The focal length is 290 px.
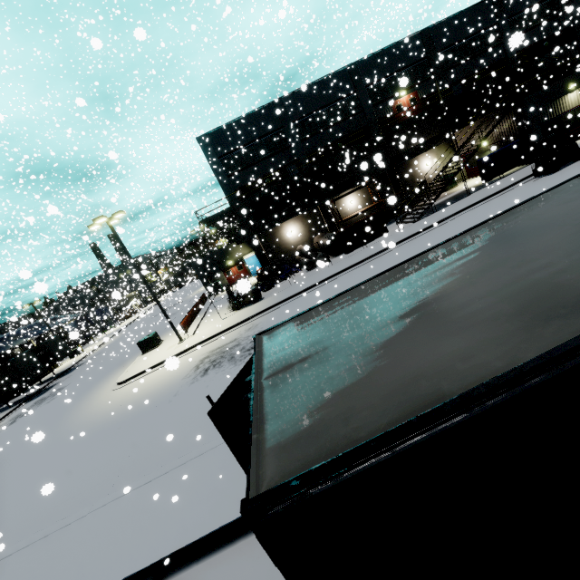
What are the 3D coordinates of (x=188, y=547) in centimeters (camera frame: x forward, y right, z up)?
(579, -202, -514)

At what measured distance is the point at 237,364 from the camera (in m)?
13.7

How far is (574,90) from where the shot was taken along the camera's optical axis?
2316cm

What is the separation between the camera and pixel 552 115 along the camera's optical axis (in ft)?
76.5

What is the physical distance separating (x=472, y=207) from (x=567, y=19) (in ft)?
95.8

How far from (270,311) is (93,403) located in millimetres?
12673

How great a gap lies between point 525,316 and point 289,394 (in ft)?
6.04

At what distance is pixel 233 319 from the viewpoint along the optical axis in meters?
21.0

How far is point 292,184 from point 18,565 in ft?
95.4

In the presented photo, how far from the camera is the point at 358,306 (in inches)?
138

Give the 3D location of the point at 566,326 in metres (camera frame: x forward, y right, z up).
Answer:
(1.77, 1.69, -0.22)

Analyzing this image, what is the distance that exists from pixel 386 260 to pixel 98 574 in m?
17.5

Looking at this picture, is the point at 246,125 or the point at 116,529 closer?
the point at 116,529

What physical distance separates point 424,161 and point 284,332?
33509mm

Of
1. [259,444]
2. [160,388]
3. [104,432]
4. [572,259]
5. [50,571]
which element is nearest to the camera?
[259,444]

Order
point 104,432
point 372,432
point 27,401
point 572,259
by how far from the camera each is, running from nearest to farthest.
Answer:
point 372,432
point 572,259
point 104,432
point 27,401

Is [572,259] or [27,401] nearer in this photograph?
[572,259]

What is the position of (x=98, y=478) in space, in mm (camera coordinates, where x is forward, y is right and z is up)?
(10031, -6630, -6536)

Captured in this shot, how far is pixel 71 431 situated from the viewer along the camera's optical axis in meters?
15.6

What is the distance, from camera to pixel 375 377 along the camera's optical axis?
2158mm

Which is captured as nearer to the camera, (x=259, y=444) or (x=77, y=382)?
(x=259, y=444)

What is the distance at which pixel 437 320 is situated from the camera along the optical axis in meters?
2.47

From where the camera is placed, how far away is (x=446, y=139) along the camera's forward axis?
1198 inches
